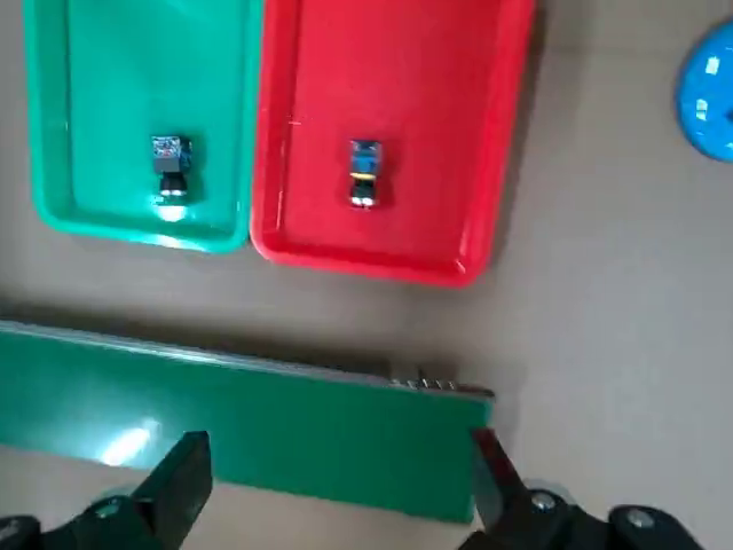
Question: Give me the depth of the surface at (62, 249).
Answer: 557mm.

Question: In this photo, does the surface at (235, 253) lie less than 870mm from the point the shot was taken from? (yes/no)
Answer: Yes.

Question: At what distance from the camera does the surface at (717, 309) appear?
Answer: 489mm.

